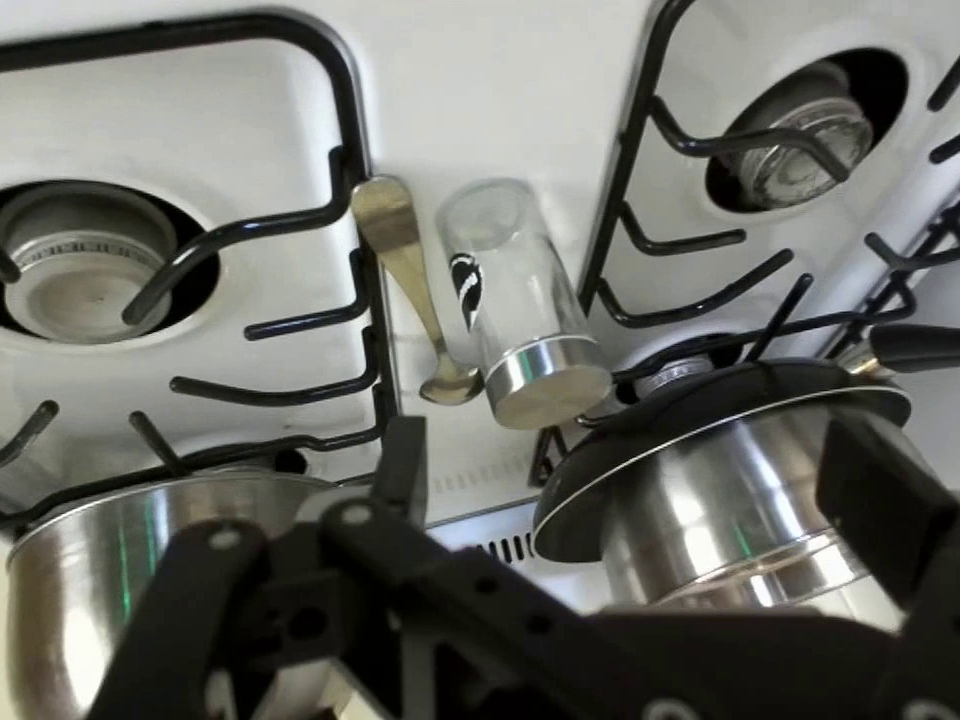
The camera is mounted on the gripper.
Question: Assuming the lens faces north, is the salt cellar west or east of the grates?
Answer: east

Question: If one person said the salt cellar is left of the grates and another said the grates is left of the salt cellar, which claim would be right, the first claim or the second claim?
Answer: the second claim

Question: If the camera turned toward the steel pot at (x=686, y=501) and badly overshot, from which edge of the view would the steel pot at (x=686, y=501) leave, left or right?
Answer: left

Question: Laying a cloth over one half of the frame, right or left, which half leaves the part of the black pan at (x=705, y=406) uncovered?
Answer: left

